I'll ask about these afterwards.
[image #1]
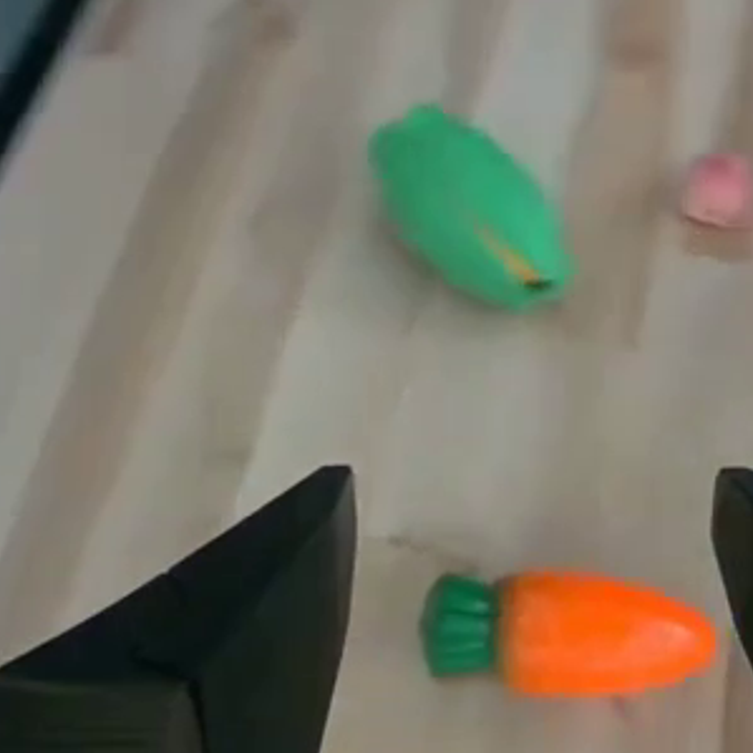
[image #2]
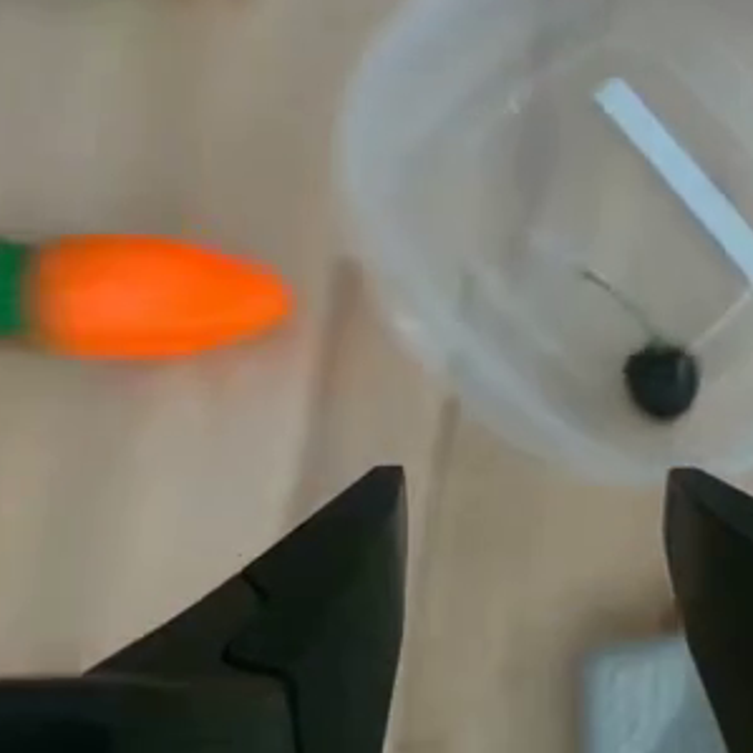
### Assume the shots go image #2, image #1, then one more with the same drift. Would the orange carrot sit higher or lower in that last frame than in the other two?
Lower

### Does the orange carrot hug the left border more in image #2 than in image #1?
Yes

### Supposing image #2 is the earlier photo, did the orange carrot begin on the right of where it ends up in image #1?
No

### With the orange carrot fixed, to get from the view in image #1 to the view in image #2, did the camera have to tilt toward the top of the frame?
No

